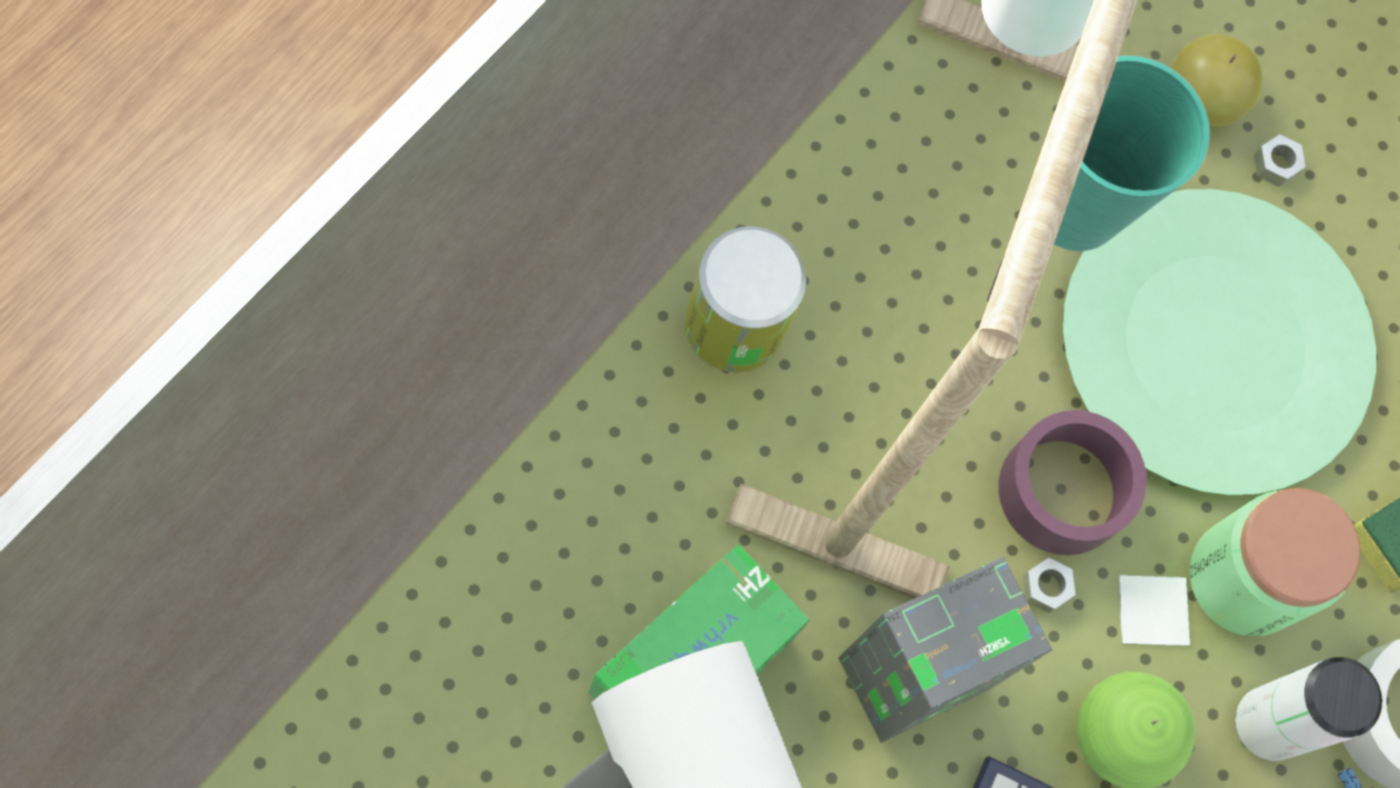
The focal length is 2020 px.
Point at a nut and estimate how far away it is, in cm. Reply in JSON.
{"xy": [1062, 579], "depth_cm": 144.8}
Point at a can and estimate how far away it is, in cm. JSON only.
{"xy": [744, 299], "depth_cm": 137.9}
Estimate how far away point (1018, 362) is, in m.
1.506
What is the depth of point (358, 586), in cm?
190.9
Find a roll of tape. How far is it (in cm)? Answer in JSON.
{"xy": [1103, 448], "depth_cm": 147.0}
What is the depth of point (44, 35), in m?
2.475
